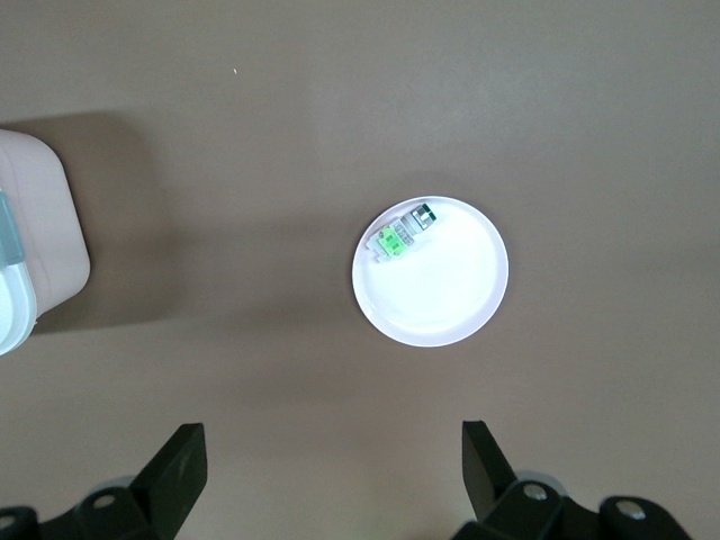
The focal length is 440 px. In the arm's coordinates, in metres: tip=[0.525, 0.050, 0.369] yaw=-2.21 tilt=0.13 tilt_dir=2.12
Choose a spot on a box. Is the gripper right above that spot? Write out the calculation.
Box: at (35, 248)
Spot straight below the gripper: (364, 250)
Offset right in the image ~ -0.324 m
Offset up in the image ~ 0.022 m
Image right, in the arm's axes = (cos(yaw), sin(yaw)) = (cos(-2.21), sin(-2.21)) = (-0.597, -0.803)
Image up, in the arm's axes = (-sin(yaw), cos(yaw)) = (0.803, -0.597)
Move = offset right * image right + offset up * image up = -0.324 * (-0.597, -0.803) + 0.022 * (0.803, -0.597) = (0.211, 0.247) m
New position = tip + move = (0.525, 0.050) + (0.211, 0.247) = (0.736, 0.297) m
Length of the move = sqrt(0.211**2 + 0.247**2) = 0.325 m
Lined up (within 0.02 m)? 0.325 >= 0.02, so no
